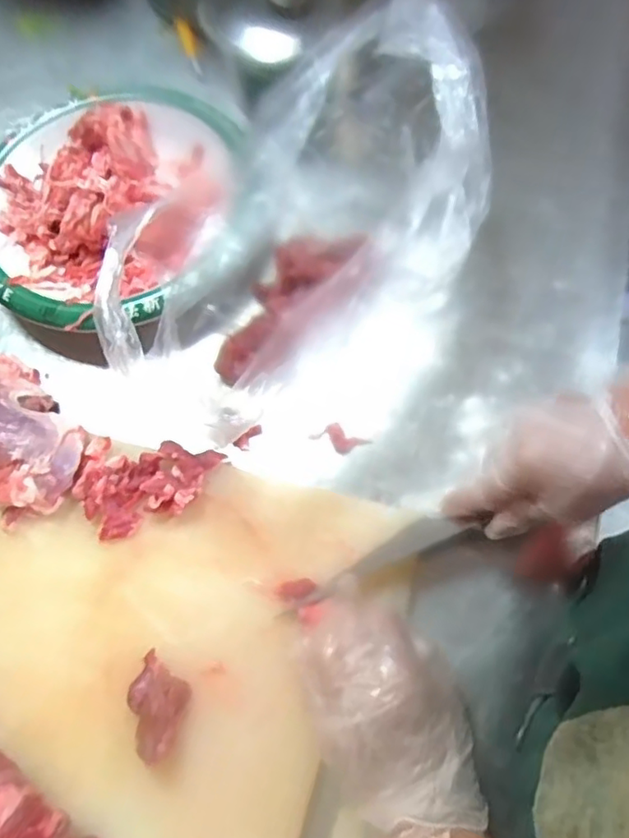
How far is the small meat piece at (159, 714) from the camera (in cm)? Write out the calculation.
Edges: (154, 650), (148, 764)
Physical size ≈ 7.1 cm
Apparent size = √((154 - 148)² + (764 - 650)²) = 114 px
Focal length ≈ 610 px
Depth = focal length · physical size / apparent size = 610 · 7.1 / 114 = 38.0 cm
